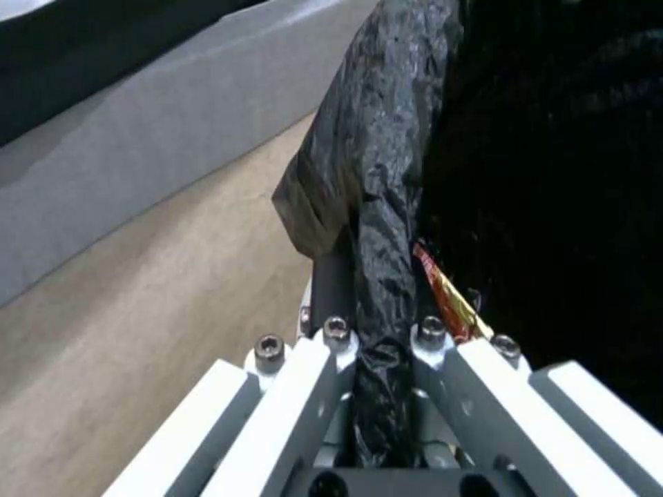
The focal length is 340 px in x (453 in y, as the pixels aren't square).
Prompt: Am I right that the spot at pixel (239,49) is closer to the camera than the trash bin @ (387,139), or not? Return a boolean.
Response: false

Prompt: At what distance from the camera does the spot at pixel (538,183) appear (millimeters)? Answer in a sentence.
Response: The spot at pixel (538,183) sits 227 mm from the camera.

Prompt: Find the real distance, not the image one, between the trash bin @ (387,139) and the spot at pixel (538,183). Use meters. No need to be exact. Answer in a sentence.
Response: The actual distance between the trash bin @ (387,139) and the spot at pixel (538,183) is close to 0.17 m.

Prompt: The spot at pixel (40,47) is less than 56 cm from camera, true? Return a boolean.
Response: true

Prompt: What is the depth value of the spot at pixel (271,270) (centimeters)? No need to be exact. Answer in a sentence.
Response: The camera is separated from the spot at pixel (271,270) by 52 cm.

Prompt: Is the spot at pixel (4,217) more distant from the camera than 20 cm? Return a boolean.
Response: true

